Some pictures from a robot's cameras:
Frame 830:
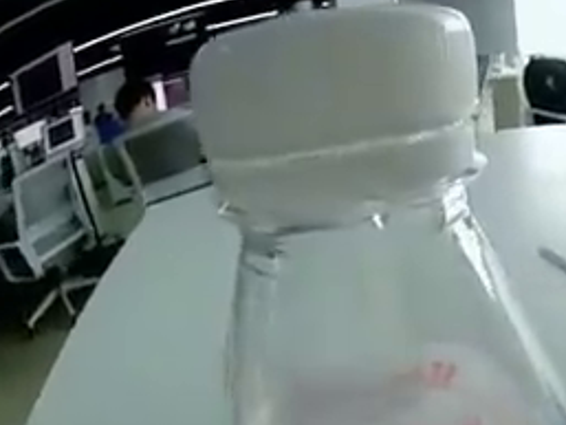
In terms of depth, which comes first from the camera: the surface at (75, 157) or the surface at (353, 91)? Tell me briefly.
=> I'd say the surface at (353, 91).
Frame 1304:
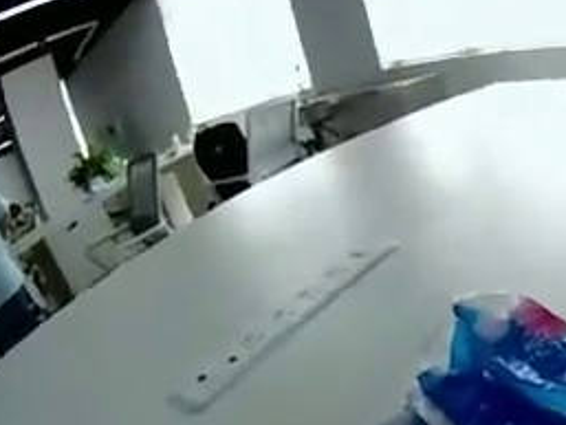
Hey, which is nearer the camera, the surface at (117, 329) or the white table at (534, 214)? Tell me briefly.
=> The white table at (534, 214) is in front.
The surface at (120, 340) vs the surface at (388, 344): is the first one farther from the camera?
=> yes
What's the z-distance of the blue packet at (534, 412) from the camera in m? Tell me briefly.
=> Looks like 0.18 meters.
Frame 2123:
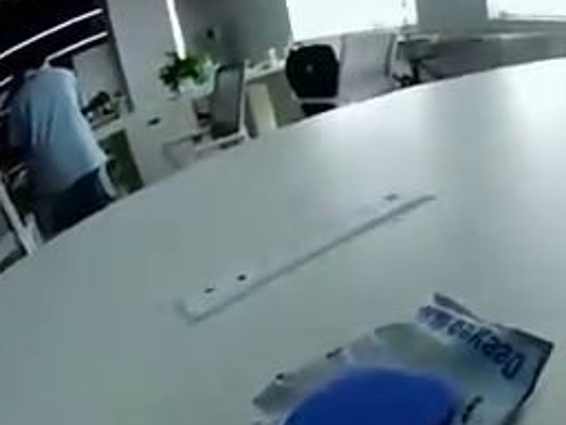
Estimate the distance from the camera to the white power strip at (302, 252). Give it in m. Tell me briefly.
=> About 0.47 meters.
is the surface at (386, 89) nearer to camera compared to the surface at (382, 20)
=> yes
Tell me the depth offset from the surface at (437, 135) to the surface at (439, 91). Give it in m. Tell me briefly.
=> Close to 0.35 meters.
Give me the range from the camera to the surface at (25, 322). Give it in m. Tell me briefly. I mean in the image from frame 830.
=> Roughly 2.67 meters from the viewpoint.
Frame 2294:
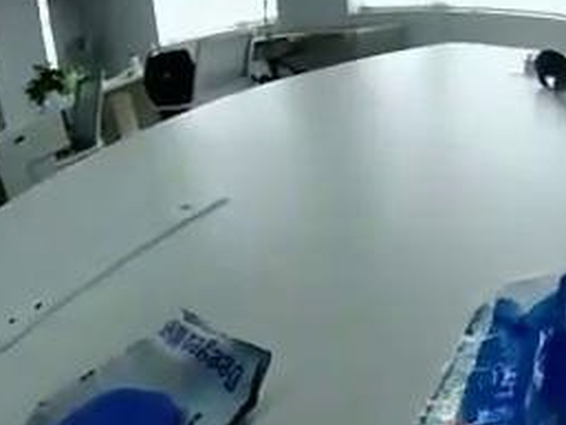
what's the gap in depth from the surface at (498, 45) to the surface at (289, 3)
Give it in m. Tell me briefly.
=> Roughly 0.89 meters.
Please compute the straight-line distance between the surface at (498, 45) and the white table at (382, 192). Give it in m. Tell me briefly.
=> Around 2.07 meters, point to point.
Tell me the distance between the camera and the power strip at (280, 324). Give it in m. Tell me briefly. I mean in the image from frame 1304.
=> Estimated at 0.45 meters.
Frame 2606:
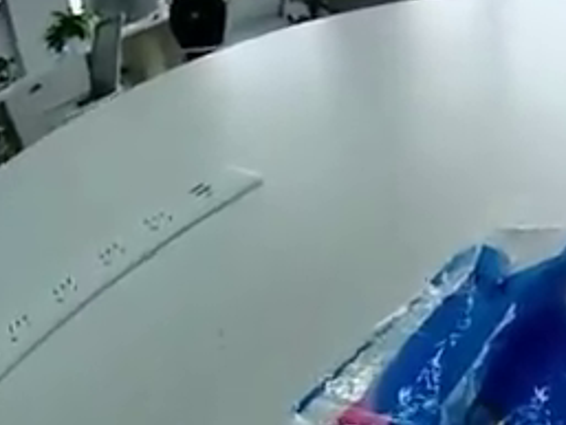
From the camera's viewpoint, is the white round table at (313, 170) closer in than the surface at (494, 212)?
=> no
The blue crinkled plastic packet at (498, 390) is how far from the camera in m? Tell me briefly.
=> Roughly 0.14 meters.
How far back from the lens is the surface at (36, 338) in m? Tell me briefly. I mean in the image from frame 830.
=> Depth: 2.52 meters.
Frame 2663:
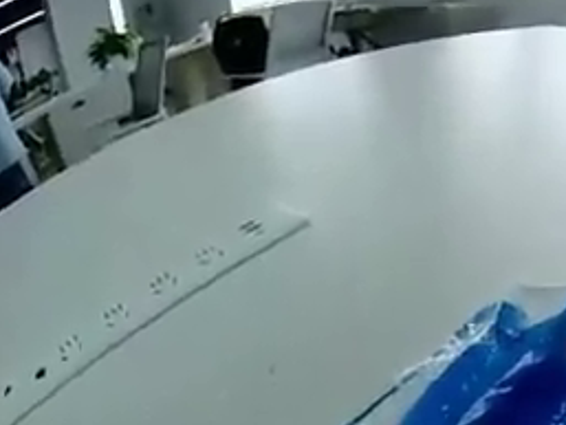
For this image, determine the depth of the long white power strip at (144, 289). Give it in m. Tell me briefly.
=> Around 0.34 meters.
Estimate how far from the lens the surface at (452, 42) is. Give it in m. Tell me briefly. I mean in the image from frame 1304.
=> The depth is 2.49 meters.
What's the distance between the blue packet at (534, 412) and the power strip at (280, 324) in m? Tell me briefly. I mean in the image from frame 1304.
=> Close to 0.29 meters.
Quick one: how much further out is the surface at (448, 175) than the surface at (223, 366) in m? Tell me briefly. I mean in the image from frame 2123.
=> Roughly 0.22 meters farther from the camera.
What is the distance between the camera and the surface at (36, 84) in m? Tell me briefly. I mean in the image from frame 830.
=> It's 2.82 meters away.
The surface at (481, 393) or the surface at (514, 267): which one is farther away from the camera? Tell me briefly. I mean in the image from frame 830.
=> Farther: the surface at (514, 267)
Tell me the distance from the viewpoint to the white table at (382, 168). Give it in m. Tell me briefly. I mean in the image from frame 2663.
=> Approximately 0.43 meters.
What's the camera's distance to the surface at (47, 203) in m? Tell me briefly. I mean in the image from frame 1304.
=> About 5.21 meters.
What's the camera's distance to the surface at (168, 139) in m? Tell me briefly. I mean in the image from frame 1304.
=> Roughly 4.93 meters from the viewpoint.
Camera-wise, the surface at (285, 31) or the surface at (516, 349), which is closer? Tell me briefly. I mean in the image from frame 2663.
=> The surface at (516, 349), it seems.
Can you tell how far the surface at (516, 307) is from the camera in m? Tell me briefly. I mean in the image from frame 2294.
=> About 0.24 meters.
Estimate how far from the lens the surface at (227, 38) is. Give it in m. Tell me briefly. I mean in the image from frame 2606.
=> Roughly 2.18 meters.
